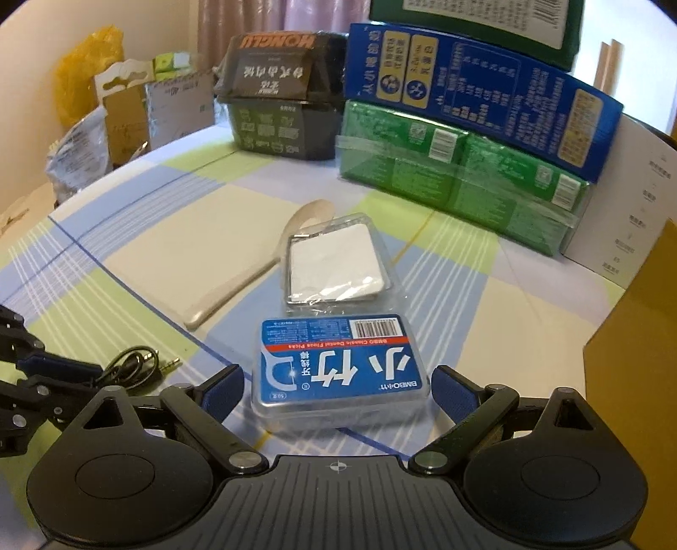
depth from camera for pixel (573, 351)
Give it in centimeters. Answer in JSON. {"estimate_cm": 19.5}
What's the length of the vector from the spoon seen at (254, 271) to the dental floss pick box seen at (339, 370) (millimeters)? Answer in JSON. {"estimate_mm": 119}
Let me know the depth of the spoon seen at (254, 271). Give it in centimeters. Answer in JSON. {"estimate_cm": 23.1}
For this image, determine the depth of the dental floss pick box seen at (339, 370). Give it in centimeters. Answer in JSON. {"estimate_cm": 14.3}
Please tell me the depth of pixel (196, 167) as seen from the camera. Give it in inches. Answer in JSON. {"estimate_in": 14.4}
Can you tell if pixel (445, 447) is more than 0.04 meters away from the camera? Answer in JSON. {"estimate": true}
